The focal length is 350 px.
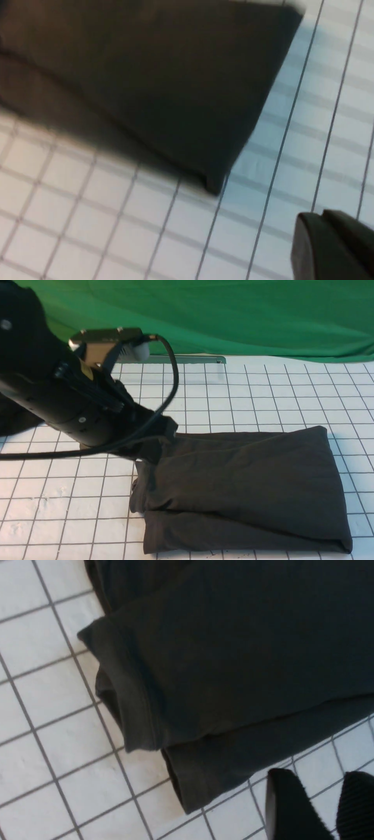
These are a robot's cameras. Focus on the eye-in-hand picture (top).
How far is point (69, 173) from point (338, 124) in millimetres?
324

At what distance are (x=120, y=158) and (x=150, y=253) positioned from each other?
0.373ft

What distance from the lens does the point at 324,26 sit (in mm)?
488

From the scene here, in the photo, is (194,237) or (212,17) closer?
(194,237)

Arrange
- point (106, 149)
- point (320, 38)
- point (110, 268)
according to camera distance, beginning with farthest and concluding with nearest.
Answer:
1. point (320, 38)
2. point (106, 149)
3. point (110, 268)

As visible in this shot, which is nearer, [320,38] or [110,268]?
[110,268]

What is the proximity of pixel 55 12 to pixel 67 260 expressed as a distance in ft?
0.95

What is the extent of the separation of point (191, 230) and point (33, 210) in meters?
0.17

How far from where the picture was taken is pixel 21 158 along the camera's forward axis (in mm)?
407

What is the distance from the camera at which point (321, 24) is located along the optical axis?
48.9 cm

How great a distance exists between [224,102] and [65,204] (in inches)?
8.17

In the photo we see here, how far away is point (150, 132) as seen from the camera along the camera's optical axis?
37.5 cm

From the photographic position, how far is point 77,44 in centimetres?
41.8

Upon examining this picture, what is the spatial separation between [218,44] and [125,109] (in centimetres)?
13.7

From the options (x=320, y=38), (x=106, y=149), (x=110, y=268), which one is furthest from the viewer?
(x=320, y=38)

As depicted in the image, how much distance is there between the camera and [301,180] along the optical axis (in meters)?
0.40

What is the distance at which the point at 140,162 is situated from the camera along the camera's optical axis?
1.357 ft

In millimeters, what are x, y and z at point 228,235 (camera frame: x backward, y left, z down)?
(-374, -44, 102)

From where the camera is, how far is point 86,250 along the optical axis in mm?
366

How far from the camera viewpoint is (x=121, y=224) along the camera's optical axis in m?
0.38

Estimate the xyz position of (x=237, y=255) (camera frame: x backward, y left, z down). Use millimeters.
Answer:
(-366, -53, 121)

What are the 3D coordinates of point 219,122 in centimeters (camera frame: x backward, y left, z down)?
(-38.4, -3.6, -1.9)

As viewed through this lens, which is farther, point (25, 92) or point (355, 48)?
point (355, 48)
